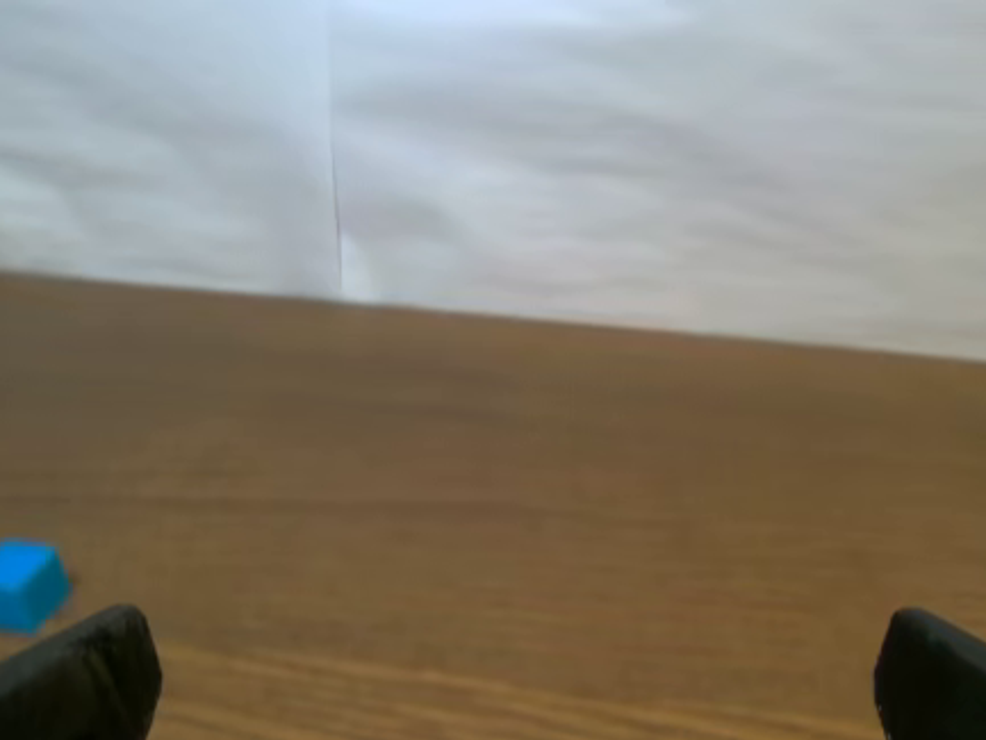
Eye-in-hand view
The blue cube at x=14, y=584 lies ahead of the gripper tips, along the gripper axis, by 17 cm.
To bring the tool in line with the blue cube at x=14, y=584, nudge it left.
